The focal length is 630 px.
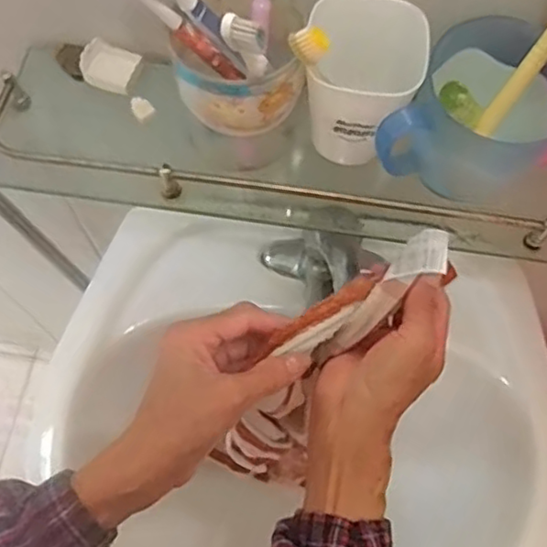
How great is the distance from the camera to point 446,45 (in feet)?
1.176

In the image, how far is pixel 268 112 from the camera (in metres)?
0.376

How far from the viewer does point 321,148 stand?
448 millimetres

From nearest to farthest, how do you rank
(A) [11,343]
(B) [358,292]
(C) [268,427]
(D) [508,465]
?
(B) [358,292]
(C) [268,427]
(D) [508,465]
(A) [11,343]

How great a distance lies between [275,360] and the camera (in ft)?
1.261

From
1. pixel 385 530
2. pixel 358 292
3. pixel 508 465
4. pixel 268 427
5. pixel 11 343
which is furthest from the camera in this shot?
pixel 11 343

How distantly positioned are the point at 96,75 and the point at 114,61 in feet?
0.054

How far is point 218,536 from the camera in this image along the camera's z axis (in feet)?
2.087

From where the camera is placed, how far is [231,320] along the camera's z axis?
38.1 centimetres

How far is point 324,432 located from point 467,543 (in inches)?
11.32

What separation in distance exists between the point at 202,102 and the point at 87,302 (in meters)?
0.333

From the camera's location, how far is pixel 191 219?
0.628m

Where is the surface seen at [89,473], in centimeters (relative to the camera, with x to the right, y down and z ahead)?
(-9.6, 10.4, 34.2)

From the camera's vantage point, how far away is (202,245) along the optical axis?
2.094ft

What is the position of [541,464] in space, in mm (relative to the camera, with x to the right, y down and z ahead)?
(244, 174, 570)

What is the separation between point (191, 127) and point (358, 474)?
9.74 inches

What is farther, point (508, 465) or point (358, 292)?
point (508, 465)

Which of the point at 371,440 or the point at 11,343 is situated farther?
the point at 11,343

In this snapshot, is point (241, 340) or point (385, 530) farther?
point (241, 340)

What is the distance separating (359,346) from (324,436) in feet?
0.200

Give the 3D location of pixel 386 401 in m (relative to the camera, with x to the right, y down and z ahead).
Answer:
(0.066, 0.074, 0.368)

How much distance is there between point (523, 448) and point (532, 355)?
9.0cm

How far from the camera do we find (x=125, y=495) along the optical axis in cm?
34.0
